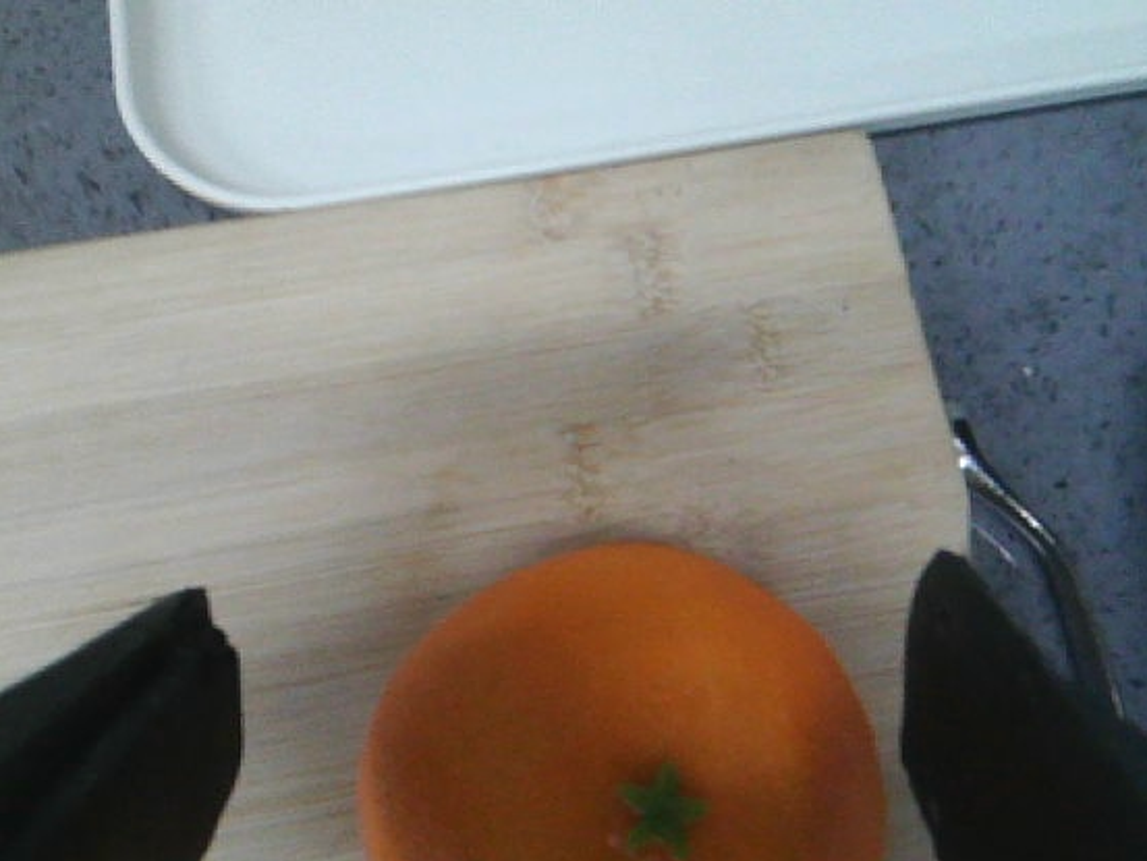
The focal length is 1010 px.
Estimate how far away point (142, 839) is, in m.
0.083
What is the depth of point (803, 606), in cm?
18.5
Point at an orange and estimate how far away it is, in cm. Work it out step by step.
Position in the image: (625, 799)
Edges: (361, 769), (878, 769)
Size in pixels = 878 − 361 = 517 px
True size ≈ 6.9 cm
Distance = focal length × true size ÷ size in pixels = 1010 × 6.9 ÷ 517 = 13.5 cm
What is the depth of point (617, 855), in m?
0.122
